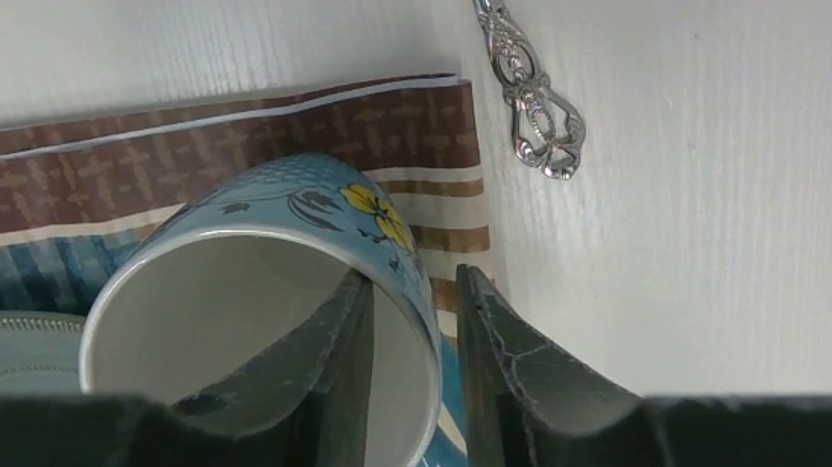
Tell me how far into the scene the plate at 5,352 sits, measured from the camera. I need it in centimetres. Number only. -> 24.6
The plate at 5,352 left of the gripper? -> Yep.
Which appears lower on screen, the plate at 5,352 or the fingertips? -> The plate at 5,352.
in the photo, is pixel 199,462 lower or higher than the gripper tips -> Lower.
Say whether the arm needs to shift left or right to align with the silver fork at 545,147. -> right
